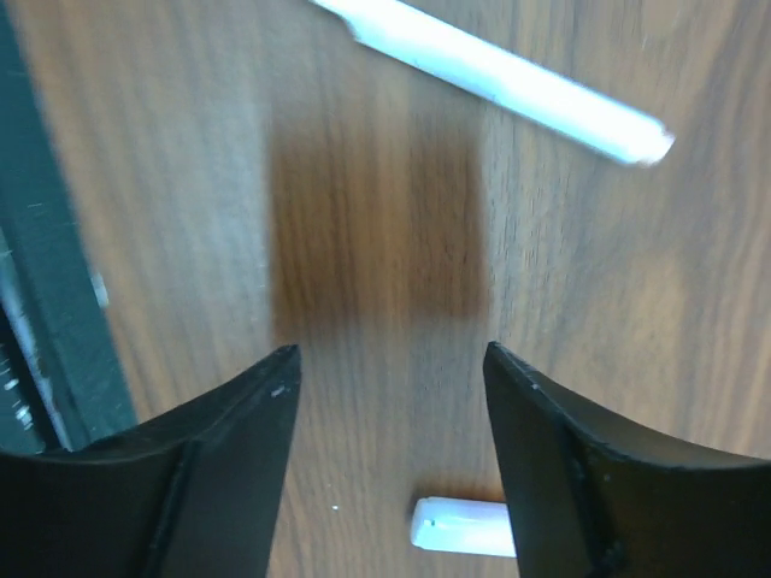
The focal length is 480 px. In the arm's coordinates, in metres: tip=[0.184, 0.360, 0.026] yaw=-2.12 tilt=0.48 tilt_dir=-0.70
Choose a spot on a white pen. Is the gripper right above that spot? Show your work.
White pen: pixel (394, 29)
Where the gripper would land: (387, 330)
Gap right in the image ≈ 0.003 m
Gap up in the image ≈ 0.091 m
Image right, in the arm's axes = (cos(yaw), sin(yaw)) = (cos(-2.12), sin(-2.12)) = (-0.522, -0.853)
Image up, in the arm's axes = (-sin(yaw), cos(yaw)) = (0.853, -0.522)
Move = gap right * image right + gap up * image up = 0.003 * (-0.522, -0.853) + 0.091 * (0.853, -0.522) = (0.076, -0.050) m
Goal = tip + move = (0.184, 0.360) + (0.076, -0.050) = (0.260, 0.310) m
Length of the move = sqrt(0.076^2 + (-0.050)^2) = 0.091 m
Lined up (within 0.02 m)? 0.091 >= 0.02, so no
